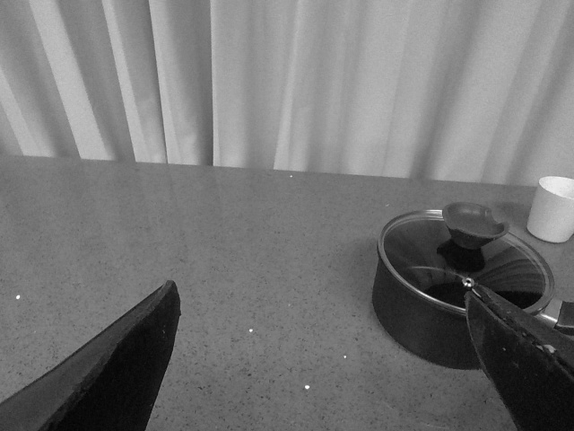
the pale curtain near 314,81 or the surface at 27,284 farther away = pale curtain near 314,81
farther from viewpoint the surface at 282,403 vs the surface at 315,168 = surface at 315,168
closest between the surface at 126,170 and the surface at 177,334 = surface at 177,334
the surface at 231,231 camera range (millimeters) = 560
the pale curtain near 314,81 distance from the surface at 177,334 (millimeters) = 493
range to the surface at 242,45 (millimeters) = 618
